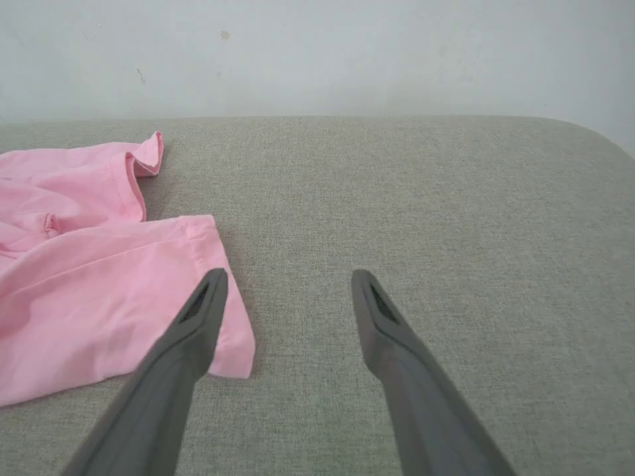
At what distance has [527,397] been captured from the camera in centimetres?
16.4

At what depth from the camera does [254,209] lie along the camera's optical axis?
0.779 feet

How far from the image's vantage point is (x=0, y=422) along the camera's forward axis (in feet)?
0.452

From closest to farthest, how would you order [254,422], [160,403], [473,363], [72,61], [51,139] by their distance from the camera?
[160,403] → [254,422] → [473,363] → [51,139] → [72,61]

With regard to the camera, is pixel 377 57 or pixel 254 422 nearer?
pixel 254 422

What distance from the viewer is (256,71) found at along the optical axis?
1.402 feet

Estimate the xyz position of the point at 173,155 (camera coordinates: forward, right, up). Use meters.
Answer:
(0.286, -0.131, 0.075)

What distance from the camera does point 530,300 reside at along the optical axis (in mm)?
200

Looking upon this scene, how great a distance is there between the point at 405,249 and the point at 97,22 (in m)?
0.453

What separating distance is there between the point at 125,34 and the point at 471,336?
0.491 metres

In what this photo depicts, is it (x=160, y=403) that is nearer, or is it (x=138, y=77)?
(x=160, y=403)

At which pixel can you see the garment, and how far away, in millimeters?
(67, 291), 161 millimeters

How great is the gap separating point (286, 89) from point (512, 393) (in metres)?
0.423

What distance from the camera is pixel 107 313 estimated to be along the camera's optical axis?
0.158 metres

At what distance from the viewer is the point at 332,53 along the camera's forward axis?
41.4 cm

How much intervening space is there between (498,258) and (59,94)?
1.916 ft

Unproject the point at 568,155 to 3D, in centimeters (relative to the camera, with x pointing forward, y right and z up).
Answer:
(32.0, 23.5, 7.7)

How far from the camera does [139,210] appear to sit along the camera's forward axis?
0.698 feet
